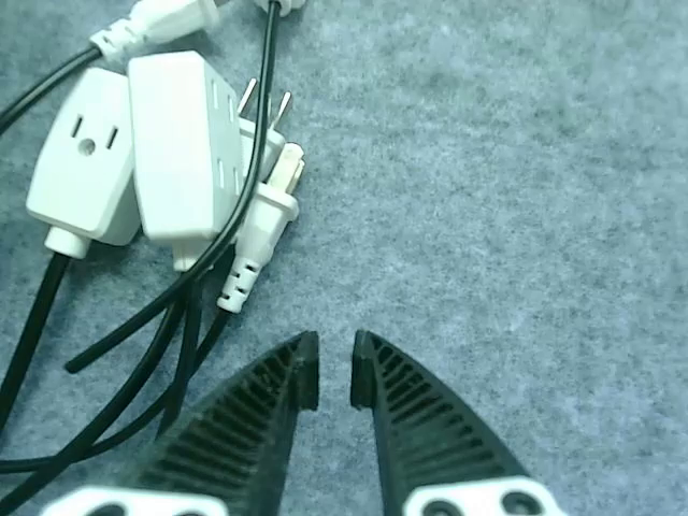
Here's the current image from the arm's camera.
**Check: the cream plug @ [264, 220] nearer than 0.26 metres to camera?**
Yes

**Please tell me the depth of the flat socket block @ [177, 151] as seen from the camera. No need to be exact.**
Approximately 13 centimetres

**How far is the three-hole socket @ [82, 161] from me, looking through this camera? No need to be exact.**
Approximately 15 centimetres

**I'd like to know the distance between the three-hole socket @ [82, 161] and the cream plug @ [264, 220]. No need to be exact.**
Approximately 6 centimetres

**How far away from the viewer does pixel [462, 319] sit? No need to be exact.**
Approximately 16 centimetres

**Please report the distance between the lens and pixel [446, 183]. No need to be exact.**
Approximately 17 centimetres

